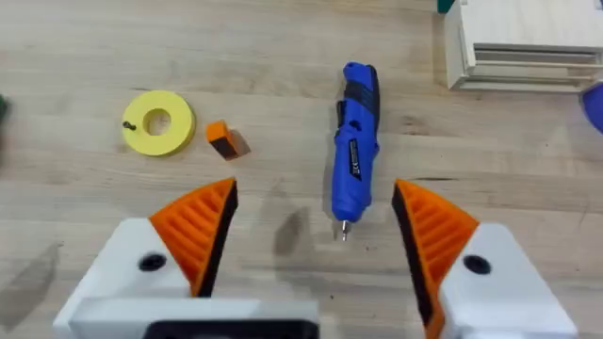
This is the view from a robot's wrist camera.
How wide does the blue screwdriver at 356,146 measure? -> around 5.1 cm
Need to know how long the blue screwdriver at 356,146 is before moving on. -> around 20.3 cm
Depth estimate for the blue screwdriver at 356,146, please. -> around 40.8 cm
